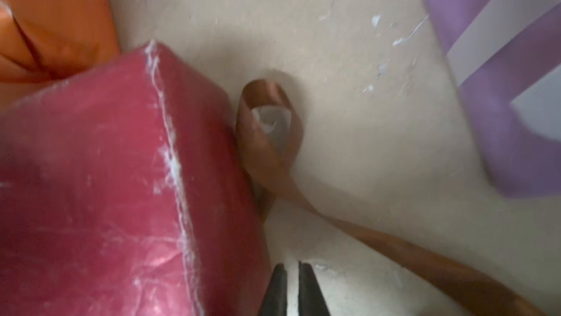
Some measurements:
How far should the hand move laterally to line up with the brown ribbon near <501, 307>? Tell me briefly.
Should be 107 mm to the right.
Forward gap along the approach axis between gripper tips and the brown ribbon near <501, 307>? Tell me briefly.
13 mm along the approach axis.
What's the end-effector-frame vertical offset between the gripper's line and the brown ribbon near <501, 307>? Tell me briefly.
Looks like 38 mm down.
